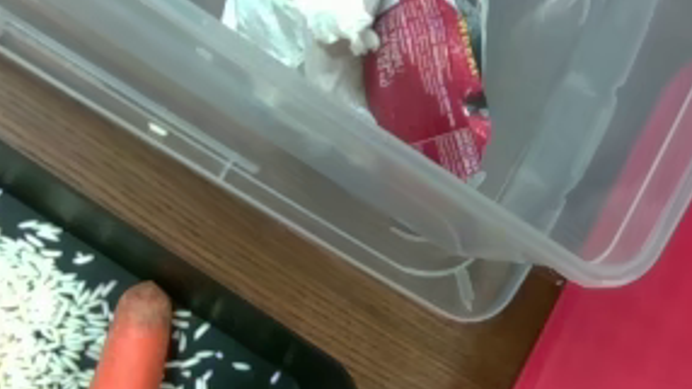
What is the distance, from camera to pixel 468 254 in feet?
0.927

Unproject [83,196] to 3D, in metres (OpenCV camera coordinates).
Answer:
(-0.080, 0.001, 0.246)

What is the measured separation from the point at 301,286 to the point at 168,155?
66mm

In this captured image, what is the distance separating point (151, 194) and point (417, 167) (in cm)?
11.7

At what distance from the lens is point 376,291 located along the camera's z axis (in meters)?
0.296

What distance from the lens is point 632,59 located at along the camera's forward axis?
1.080 ft

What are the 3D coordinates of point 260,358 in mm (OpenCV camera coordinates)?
(-30, 59, 278)

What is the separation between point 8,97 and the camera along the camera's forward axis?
267 mm

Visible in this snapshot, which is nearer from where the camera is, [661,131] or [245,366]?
[661,131]

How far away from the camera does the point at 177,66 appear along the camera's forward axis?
0.257 m

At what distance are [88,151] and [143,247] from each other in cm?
4.3

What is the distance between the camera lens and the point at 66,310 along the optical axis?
26.1 centimetres

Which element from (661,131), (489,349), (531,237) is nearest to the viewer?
(531,237)

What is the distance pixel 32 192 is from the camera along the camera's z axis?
25.4cm

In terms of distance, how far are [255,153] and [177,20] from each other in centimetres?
9.9

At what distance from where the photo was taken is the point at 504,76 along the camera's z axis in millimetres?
319

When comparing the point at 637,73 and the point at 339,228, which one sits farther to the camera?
the point at 637,73

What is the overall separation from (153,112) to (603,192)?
0.536 ft

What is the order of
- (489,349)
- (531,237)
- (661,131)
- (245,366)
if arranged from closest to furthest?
(531,237) < (661,131) < (245,366) < (489,349)

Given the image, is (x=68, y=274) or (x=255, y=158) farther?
(x=255, y=158)

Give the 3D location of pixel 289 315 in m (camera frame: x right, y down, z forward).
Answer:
(-0.020, 0.044, 0.285)

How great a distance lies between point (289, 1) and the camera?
9.38 inches

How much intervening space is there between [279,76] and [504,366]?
171 mm
